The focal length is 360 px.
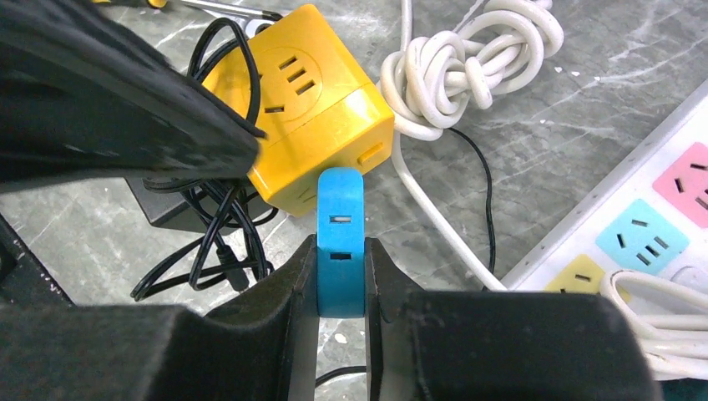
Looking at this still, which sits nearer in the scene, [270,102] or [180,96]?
[180,96]

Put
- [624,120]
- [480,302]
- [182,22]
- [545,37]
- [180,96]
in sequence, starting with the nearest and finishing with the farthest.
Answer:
[480,302] → [180,96] → [545,37] → [624,120] → [182,22]

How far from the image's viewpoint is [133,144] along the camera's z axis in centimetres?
6.1

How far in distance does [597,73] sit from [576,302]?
0.824 feet

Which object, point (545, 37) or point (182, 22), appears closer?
point (545, 37)

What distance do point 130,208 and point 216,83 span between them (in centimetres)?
19.1

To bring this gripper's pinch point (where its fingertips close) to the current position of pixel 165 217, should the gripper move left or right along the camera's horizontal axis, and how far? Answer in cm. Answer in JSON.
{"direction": "left", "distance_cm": 7.1}

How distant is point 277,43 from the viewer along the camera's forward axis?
0.141m

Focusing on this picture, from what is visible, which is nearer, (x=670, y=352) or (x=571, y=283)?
(x=670, y=352)

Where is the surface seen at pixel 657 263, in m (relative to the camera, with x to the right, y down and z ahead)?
(0.157, 0.034, 0.189)

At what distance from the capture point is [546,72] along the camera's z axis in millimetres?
234

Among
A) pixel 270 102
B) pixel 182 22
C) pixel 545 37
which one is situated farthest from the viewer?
pixel 182 22

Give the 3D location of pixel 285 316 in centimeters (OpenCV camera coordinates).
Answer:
(-1.7, 2.7, 8.2)

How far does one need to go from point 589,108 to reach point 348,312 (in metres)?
0.206

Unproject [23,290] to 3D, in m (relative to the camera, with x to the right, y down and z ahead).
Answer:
(-0.269, 0.073, 0.286)

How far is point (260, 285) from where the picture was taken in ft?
0.304

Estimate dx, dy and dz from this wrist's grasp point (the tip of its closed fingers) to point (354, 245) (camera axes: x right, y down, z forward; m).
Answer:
(0.004, -0.003, -0.025)

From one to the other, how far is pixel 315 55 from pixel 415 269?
152mm

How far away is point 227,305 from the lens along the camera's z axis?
79mm

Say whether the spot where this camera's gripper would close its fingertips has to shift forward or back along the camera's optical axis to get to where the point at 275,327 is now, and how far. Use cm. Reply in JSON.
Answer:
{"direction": "back", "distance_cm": 7.7}

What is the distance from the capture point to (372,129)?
5.30 inches

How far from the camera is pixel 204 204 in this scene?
0.143m

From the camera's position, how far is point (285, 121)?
5.30 inches

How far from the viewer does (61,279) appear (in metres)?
0.282

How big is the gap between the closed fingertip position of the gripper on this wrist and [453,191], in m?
0.114

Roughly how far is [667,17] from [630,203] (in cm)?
12.9

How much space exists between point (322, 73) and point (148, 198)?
8.5cm
